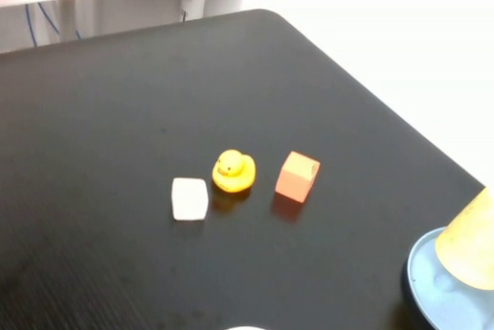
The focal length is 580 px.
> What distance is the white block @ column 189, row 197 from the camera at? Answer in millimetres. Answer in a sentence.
The white block @ column 189, row 197 lies at roughly 591 millimetres from the camera.
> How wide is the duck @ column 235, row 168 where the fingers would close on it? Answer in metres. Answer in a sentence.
The estimated width of the duck @ column 235, row 168 is 0.044 metres.
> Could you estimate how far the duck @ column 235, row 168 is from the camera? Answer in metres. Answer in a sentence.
Relative to the camera, the duck @ column 235, row 168 sits at a depth of 0.612 metres.
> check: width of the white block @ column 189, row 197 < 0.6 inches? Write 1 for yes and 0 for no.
0
